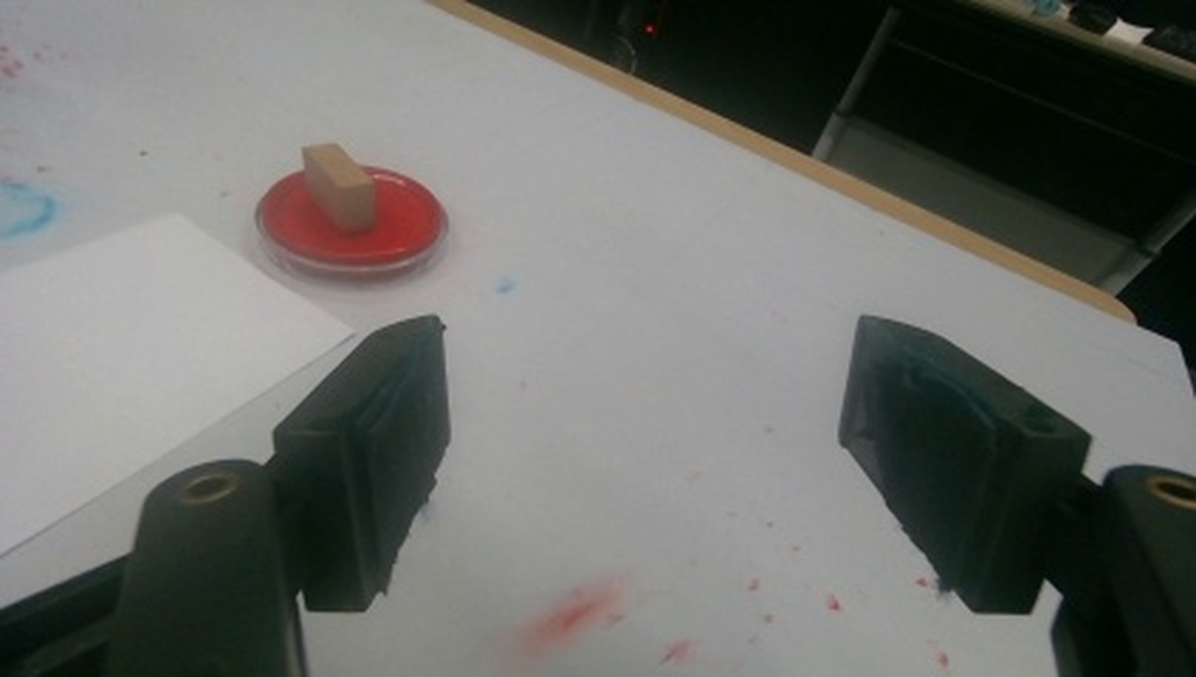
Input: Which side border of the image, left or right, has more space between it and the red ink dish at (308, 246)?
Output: Right
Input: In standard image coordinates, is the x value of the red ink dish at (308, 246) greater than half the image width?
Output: No
